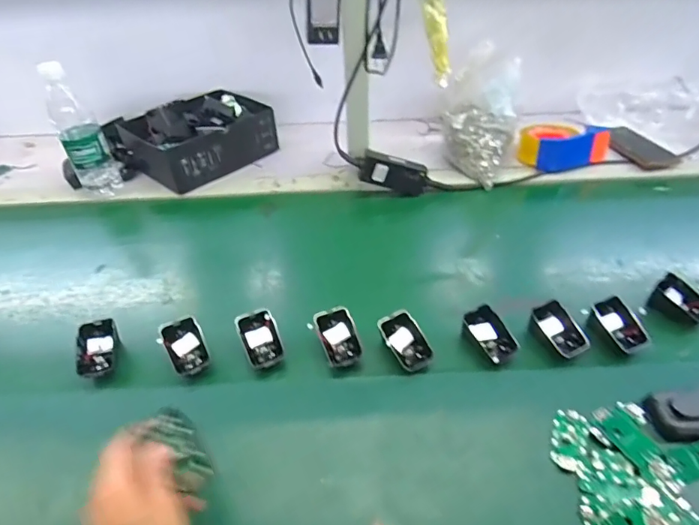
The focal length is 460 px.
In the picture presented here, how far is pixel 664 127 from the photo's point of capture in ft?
3.20

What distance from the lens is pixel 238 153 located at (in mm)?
886

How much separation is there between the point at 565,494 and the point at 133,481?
38.7cm

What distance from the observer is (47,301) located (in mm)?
654

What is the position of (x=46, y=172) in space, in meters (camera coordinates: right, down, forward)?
(-0.604, -0.178, 0.912)

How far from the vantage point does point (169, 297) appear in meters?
0.66

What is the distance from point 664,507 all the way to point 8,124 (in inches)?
53.23

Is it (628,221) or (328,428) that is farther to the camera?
(628,221)

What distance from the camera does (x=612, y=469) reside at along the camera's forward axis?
0.45m

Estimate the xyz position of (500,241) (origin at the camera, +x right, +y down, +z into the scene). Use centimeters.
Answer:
(29.8, -4.2, 90.3)

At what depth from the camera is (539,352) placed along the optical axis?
0.56m

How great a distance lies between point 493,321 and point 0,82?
3.704 feet

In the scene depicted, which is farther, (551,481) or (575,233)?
(575,233)

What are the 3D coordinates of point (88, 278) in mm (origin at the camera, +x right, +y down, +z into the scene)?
(-390, 24, 686)

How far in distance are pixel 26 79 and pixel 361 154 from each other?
0.78 metres

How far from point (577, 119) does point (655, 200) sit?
0.33 metres

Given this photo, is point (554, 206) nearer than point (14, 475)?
No

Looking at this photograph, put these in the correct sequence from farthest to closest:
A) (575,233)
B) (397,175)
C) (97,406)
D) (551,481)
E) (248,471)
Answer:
(575,233), (397,175), (97,406), (248,471), (551,481)

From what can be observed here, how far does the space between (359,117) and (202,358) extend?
17.90 inches

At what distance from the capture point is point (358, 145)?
78.9 centimetres

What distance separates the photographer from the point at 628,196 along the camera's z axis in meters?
0.84

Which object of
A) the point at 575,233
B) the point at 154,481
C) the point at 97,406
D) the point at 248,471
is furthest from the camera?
the point at 575,233

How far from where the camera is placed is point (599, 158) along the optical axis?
0.87 metres
